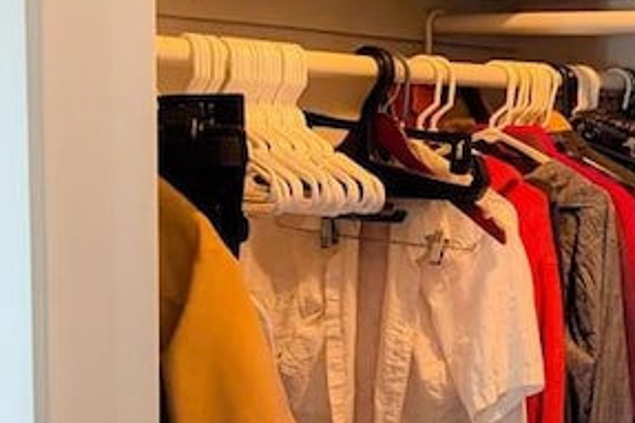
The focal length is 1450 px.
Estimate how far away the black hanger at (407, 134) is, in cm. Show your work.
Endpoints: (386, 50), (387, 201)
Actual size ≈ 22.2 cm
Apparent size = √((387 − 386)² + (201 − 50)²) = 151 px
Depth = focal length × actual size ÷ apparent size = 1450 × 22.2 ÷ 151 = 213.2 cm
